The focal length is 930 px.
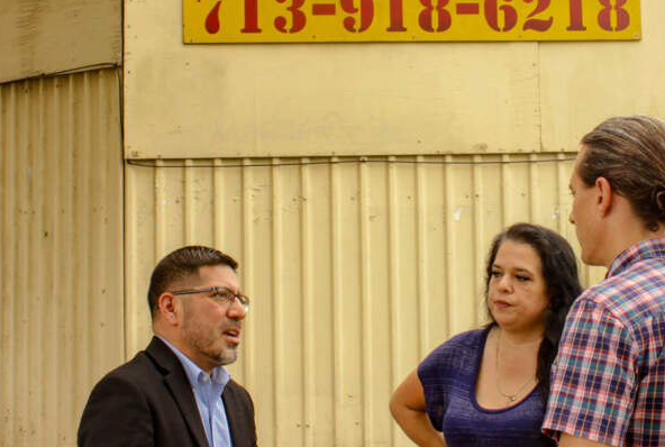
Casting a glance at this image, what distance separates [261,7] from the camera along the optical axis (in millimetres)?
5793

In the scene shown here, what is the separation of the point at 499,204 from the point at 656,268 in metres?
4.02

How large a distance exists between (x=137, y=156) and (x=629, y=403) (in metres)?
4.28

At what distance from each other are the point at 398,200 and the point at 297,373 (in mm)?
1265

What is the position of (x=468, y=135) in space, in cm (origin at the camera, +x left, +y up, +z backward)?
(-86, 56, -596)

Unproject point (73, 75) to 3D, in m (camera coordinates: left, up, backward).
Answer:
(1.81, 1.03, -6.37)

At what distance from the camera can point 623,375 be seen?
1.90 metres

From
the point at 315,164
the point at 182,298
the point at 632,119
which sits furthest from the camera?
the point at 315,164

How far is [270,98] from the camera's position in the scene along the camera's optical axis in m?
5.83

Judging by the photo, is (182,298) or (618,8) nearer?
(182,298)

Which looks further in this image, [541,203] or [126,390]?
[541,203]

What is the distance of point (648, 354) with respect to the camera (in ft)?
6.29

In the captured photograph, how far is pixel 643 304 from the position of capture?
1.93 meters

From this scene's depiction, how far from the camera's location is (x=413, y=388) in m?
3.25

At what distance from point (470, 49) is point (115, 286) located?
2.74 m

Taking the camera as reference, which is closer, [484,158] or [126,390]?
[126,390]

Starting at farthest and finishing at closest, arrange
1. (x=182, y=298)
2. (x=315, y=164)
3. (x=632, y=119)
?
(x=315, y=164) > (x=182, y=298) > (x=632, y=119)

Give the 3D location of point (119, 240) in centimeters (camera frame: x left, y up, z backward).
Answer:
(138, -11, -597)

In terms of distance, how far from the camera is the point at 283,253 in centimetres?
592

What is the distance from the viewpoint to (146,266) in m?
5.77

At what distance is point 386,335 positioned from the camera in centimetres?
597

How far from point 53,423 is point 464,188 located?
3216mm

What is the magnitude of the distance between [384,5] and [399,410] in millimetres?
3258
